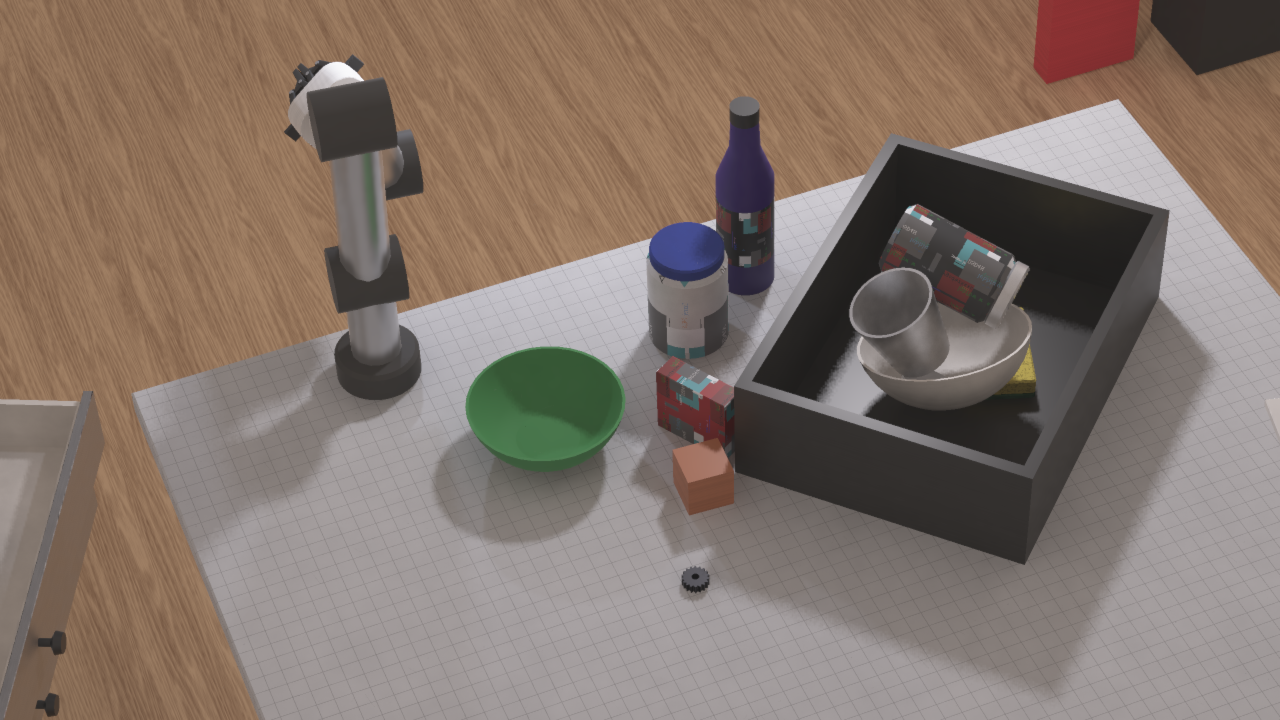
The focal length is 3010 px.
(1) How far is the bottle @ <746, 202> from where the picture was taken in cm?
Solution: 303
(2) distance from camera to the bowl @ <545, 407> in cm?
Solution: 301
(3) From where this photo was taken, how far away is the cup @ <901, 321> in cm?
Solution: 295
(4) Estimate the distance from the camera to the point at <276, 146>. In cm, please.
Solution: 455
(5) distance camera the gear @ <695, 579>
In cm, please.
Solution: 285
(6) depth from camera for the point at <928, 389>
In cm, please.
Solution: 287
